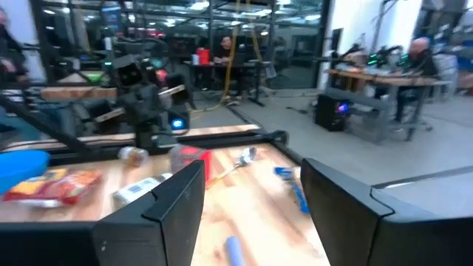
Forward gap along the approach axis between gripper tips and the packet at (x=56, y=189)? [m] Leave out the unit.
0.254
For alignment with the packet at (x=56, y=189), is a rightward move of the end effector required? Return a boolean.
False
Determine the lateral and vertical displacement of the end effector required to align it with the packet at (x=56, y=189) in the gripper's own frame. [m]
left: 0.321, down: 0.183
